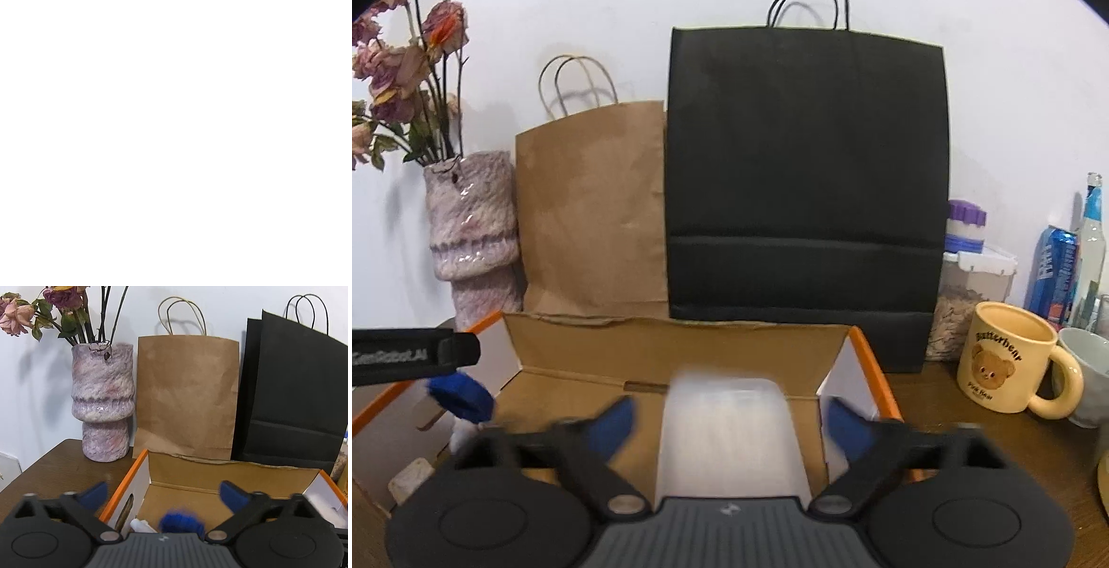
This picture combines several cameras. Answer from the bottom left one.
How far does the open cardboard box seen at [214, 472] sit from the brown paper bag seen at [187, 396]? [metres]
0.151
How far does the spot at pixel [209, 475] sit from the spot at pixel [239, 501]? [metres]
0.190
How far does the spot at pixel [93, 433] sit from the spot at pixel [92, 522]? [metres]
0.310
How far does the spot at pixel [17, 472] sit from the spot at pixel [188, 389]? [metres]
0.815
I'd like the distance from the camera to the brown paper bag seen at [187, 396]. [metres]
0.349
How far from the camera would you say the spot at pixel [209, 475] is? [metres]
0.293
